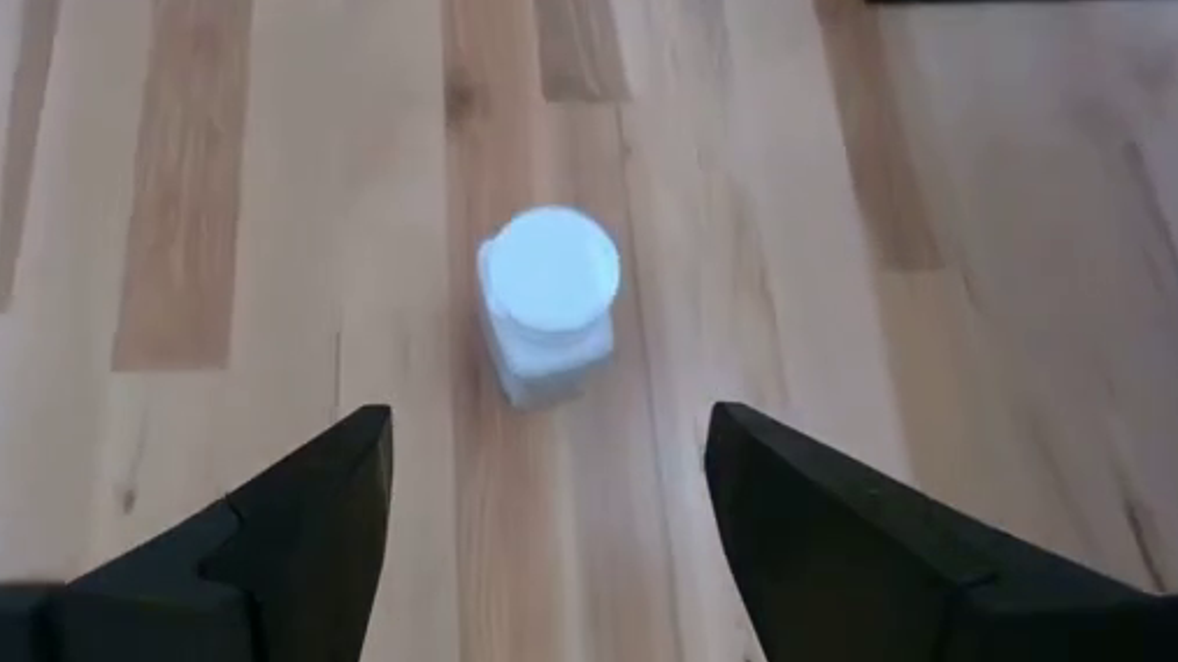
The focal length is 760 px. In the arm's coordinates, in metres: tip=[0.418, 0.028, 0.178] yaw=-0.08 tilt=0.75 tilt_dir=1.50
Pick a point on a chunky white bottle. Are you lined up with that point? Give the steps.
Chunky white bottle: pixel (549, 261)
Going straight down, the gripper lands at: (514, 549)
Gap right in the image ≈ 0.008 m
Gap up in the image ≈ 0.076 m
Image right, in the arm's axes = (cos(yaw), sin(yaw)) = (cos(-0.08), sin(-0.08)) = (0.997, -0.080)
Image up, in the arm's axes = (-sin(yaw), cos(yaw)) = (0.080, 0.997)
Move = gap right · image right + gap up · image up = 0.008 · (0.997, -0.080) + 0.076 · (0.080, 0.997) = (0.014, 0.075) m
Target = tip + move = (0.418, 0.028) + (0.014, 0.075) = (0.432, 0.103) m
Length of the move = √(0.014² + 0.075²) = 0.076 m
Lined up (within 0.02 m)? 0.076 ≥ 0.02, so no
